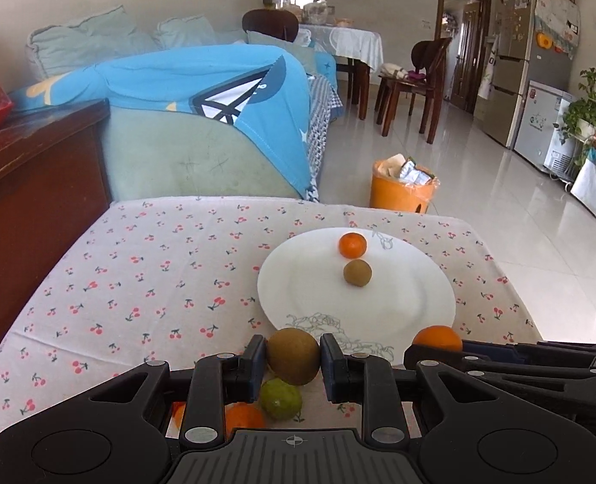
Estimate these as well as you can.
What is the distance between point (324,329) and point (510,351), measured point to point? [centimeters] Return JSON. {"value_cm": 16.5}
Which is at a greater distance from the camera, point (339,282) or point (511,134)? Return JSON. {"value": "point (511,134)"}
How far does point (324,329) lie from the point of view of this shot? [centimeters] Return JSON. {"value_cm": 27.6}
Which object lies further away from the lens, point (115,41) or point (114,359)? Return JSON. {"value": "point (115,41)"}
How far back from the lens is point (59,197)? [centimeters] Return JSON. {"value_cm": 33.1}
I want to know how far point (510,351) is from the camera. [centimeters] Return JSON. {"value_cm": 14.4}
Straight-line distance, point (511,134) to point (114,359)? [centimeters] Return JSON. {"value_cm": 325.0}
